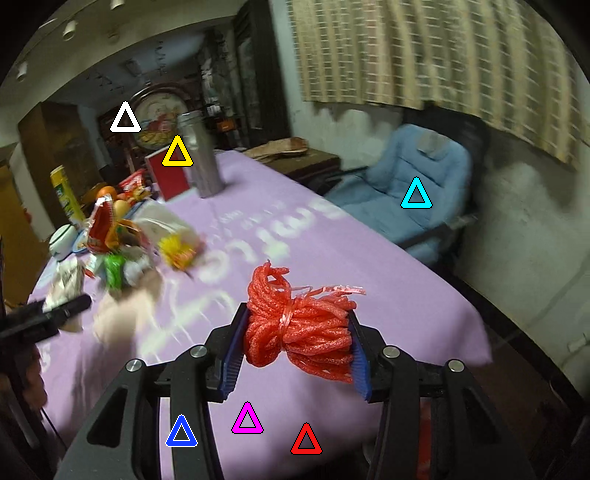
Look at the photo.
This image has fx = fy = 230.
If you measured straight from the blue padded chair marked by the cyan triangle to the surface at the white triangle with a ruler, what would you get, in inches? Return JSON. {"estimate_in": 40.0}
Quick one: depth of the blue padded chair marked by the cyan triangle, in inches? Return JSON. {"estimate_in": 28.4}
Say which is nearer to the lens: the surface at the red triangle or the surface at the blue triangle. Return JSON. {"estimate": "surface at the blue triangle"}
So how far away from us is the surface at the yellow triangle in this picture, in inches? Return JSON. {"estimate_in": 20.6}
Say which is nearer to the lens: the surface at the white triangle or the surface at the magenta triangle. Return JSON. {"estimate": "surface at the magenta triangle"}
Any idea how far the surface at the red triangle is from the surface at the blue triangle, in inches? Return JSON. {"estimate_in": 5.1}
